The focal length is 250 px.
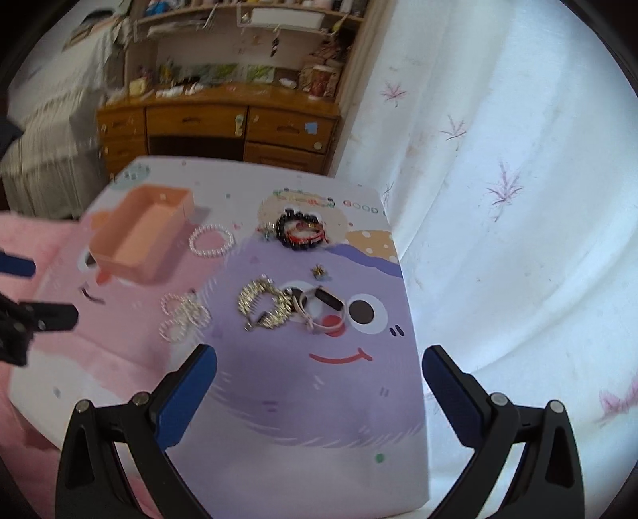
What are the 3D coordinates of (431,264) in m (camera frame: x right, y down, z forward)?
(0.159, -0.014, 0.322)

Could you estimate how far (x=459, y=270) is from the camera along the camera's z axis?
26.2cm

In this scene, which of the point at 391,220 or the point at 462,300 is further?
the point at 391,220

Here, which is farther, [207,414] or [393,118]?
[393,118]

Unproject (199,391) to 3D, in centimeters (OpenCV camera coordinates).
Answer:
(-5.1, 4.9, 8.5)

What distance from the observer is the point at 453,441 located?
20.2cm

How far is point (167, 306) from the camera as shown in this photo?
0.280 meters

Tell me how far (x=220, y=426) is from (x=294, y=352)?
0.424 ft

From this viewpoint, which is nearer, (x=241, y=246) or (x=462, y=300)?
(x=462, y=300)

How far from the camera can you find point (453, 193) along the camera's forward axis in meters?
0.273

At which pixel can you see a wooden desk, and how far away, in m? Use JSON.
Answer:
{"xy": [239, 120], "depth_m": 0.768}

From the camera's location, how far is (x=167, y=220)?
308mm

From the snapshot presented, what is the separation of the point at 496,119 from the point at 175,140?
3.749ft

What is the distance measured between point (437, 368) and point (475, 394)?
0.085 feet

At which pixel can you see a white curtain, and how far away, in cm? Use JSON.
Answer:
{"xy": [518, 200], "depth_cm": 16.7}

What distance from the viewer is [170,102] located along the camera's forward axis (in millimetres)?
656

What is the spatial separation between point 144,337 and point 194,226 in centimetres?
20.8

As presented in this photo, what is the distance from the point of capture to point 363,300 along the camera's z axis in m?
0.361

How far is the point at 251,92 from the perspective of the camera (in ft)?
2.647
